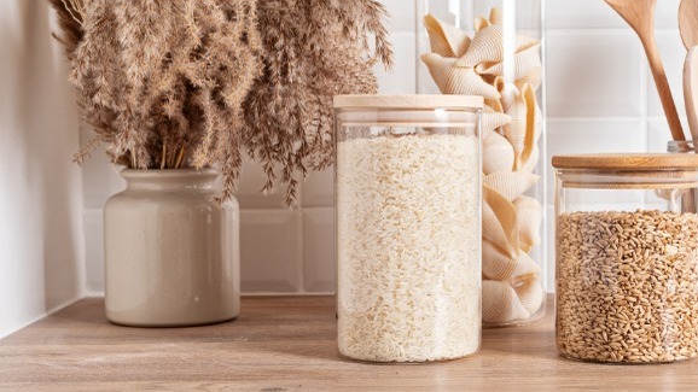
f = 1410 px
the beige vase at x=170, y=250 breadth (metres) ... 0.10
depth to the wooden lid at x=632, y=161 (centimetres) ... 93
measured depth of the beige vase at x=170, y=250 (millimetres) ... 1056
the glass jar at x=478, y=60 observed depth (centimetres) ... 104
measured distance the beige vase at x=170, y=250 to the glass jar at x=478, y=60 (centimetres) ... 27
